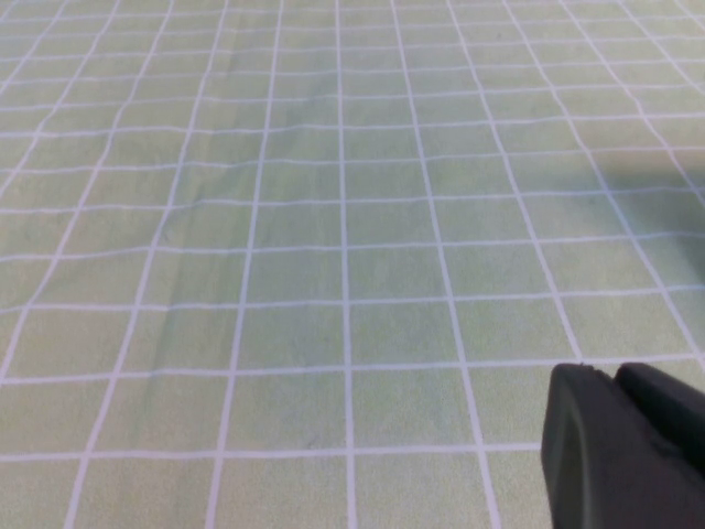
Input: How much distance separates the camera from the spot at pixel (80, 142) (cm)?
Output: Estimated at 43.9 centimetres.
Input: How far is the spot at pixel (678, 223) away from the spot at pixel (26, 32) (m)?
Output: Best guess: 0.539 metres.
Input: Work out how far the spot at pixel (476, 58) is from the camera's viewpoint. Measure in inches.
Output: That's 20.3 inches.
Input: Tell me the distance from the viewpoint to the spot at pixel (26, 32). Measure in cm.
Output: Close to 58.2 centimetres.
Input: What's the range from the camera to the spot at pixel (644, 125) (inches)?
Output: The camera is 16.9 inches from the spot at pixel (644, 125).
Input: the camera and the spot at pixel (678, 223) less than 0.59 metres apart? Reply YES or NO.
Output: YES
